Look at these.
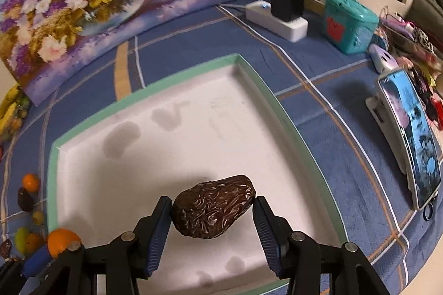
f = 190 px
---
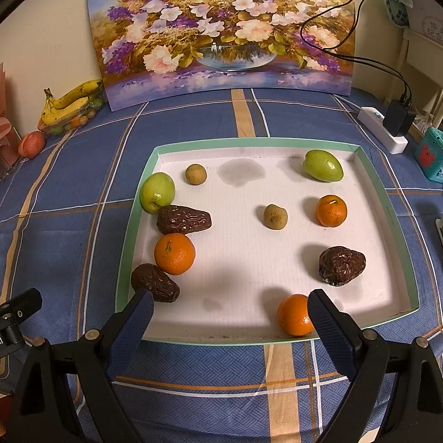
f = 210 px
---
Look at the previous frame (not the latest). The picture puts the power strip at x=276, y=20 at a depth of 23.6cm.
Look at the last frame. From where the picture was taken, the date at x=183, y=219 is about 19.9cm away.
